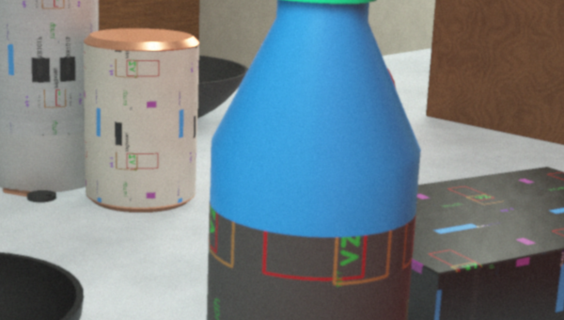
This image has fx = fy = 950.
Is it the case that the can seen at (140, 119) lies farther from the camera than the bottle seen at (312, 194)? yes
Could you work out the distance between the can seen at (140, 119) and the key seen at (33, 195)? approximately 0.098 meters
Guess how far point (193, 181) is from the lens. approximately 0.626 meters
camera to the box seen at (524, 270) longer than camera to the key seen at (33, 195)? no
